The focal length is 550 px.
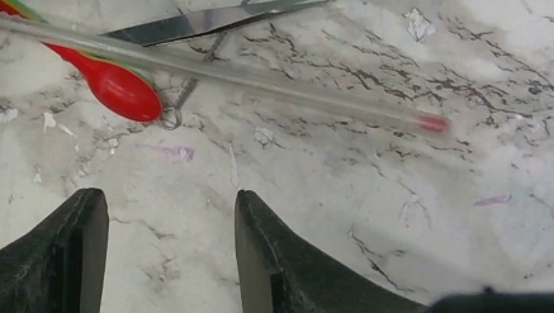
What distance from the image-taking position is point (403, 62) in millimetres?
204

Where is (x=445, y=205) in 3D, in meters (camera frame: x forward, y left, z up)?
(0.204, -0.058, -0.017)

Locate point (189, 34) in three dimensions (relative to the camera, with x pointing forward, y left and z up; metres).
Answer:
(0.220, 0.036, 0.050)

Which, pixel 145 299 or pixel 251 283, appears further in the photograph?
pixel 145 299

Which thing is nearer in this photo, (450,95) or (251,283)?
(251,283)

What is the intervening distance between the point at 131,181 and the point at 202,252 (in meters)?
0.04

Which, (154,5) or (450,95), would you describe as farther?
(154,5)

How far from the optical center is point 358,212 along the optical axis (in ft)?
0.69

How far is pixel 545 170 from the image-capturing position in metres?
0.20

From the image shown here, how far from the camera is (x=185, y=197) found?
0.741 feet

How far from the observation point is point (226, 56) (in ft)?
0.71

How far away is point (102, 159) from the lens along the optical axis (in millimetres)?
234

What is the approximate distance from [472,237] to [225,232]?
0.295ft

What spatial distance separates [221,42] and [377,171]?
7.8 centimetres

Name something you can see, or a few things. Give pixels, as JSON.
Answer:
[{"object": "clear glass rod", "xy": [218, 72]}]

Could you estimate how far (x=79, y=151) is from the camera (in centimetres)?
23.6

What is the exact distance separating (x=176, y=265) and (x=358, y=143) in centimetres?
9.0

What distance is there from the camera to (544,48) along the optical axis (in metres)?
0.19
